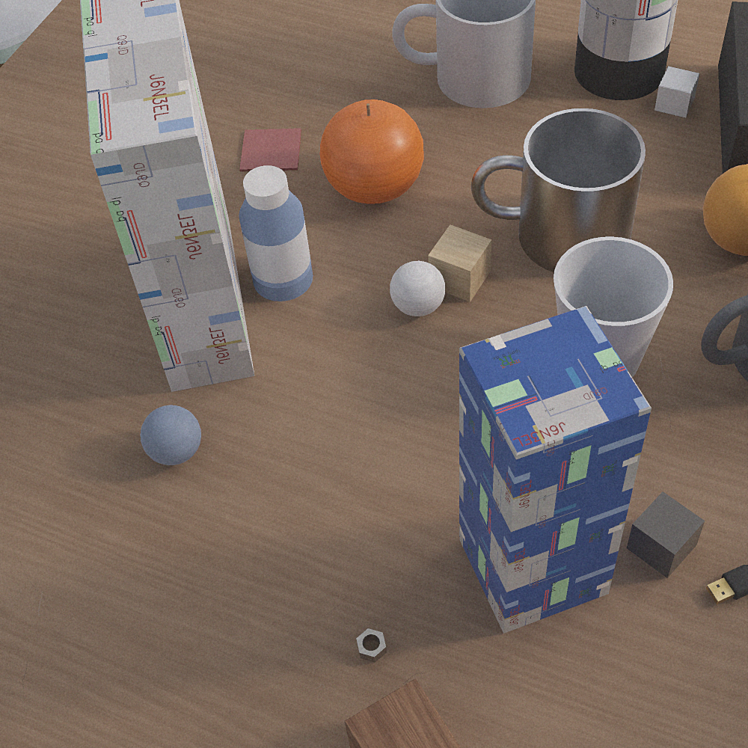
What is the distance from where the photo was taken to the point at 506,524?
0.600 metres

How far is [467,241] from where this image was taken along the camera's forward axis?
2.756ft

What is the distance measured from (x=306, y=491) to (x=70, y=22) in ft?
1.852

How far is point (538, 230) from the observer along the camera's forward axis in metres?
0.839

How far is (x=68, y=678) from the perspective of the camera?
0.695 m

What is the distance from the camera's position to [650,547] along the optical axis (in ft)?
2.303

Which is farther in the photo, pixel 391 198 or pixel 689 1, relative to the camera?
pixel 689 1

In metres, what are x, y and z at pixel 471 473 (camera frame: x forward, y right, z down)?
(0.639, 0.054, 0.054)

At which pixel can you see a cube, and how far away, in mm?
(676, 91), 936 mm

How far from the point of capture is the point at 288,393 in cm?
81.1

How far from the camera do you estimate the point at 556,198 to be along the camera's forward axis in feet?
2.635

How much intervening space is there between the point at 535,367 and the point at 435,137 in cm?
43.8

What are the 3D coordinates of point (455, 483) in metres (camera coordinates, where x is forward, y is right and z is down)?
(0.759, 0.053, 0.072)

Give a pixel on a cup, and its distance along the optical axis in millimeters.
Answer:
(616, 291), 796 millimeters

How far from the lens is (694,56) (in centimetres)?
99.8

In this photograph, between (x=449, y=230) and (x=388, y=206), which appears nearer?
(x=449, y=230)

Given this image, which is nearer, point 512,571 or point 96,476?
point 512,571

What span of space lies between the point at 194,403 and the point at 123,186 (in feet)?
0.648

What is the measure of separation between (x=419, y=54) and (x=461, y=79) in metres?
0.048
